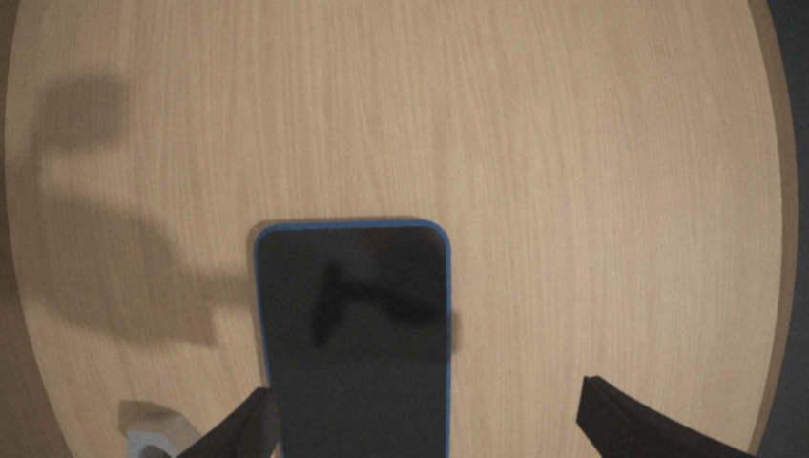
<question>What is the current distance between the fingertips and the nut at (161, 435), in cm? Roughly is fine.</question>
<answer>13 cm</answer>
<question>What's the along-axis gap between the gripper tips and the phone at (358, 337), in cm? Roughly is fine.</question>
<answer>4 cm</answer>
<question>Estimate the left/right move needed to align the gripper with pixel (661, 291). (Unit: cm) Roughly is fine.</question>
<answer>11 cm to the right</answer>
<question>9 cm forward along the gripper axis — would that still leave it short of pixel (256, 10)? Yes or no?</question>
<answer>no</answer>
